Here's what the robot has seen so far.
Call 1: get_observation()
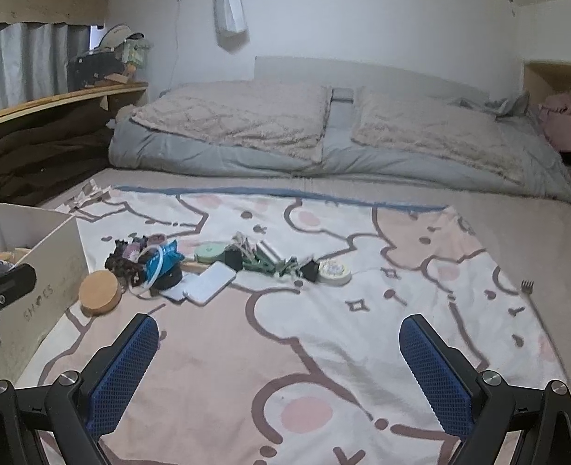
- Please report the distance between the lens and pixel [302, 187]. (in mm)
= 825
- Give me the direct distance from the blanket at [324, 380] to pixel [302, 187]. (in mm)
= 633
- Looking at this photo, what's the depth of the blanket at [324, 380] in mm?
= 254
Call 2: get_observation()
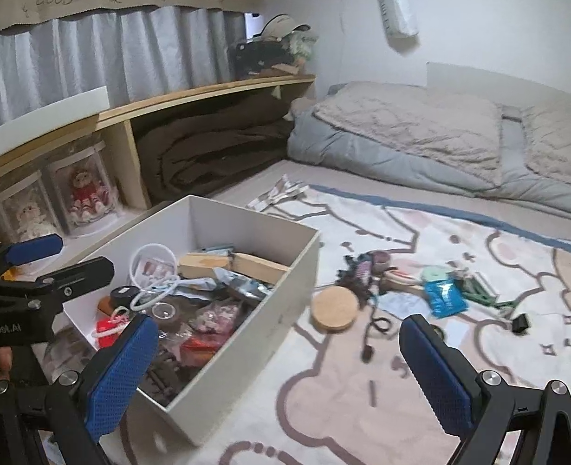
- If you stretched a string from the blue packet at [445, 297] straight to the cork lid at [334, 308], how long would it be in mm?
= 177
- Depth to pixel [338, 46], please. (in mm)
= 1156
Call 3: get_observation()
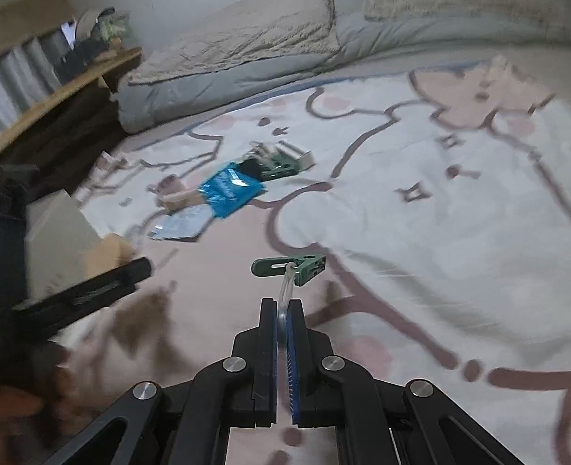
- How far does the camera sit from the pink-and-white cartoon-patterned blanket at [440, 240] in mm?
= 191
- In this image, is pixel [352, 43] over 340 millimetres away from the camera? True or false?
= True
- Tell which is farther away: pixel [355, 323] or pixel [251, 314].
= pixel [251, 314]
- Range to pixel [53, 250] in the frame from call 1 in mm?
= 283
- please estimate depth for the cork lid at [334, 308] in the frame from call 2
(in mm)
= 397
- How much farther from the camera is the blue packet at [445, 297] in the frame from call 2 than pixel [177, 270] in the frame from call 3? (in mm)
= 106
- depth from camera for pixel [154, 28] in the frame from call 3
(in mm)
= 981
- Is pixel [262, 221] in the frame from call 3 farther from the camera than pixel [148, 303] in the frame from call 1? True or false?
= False
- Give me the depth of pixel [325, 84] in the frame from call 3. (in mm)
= 455
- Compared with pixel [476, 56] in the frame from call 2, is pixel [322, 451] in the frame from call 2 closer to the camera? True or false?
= True
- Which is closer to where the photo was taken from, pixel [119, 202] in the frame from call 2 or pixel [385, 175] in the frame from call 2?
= pixel [119, 202] in the frame from call 2
